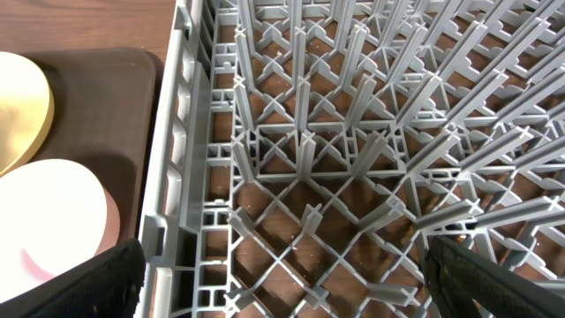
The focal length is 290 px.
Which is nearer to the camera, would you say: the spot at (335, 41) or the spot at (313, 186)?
spot at (313, 186)

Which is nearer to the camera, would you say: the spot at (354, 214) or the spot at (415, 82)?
spot at (354, 214)

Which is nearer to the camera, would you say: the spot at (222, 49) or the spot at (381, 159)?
spot at (381, 159)

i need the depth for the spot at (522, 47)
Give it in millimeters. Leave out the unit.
275

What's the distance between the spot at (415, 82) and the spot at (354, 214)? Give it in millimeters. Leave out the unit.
165

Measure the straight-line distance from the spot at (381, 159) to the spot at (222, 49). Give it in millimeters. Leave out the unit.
222

